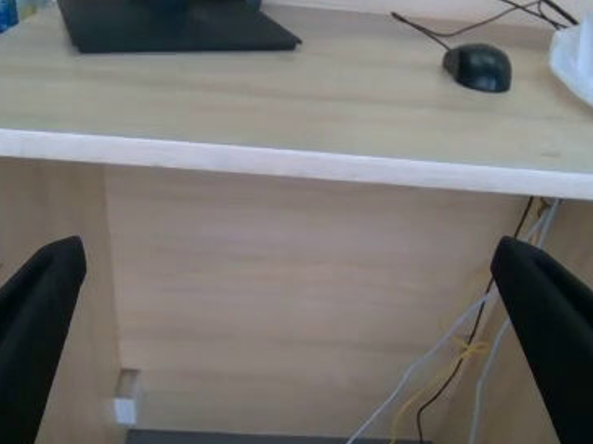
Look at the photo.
Q1. What's the actual width across the mouse?
A1. approximately 2.4 inches

Q2. How far off is the mouse from whoever took this picture?
A2. approximately 19.5 inches

